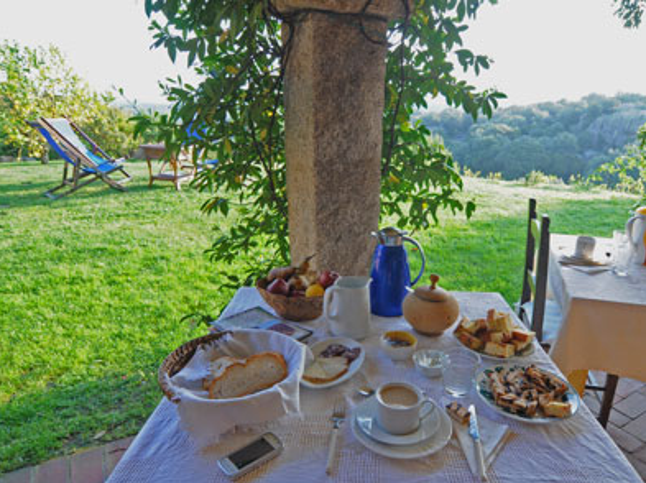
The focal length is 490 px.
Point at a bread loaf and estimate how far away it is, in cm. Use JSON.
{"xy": [249, 375], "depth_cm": 91.6}
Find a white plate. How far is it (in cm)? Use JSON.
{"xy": [408, 449], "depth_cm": 83.1}
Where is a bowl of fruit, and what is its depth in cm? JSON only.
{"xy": [296, 291], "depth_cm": 130.2}
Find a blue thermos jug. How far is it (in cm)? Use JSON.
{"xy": [392, 271], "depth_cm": 131.7}
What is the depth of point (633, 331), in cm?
154.9
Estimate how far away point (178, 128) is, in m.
1.60
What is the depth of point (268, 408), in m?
0.83
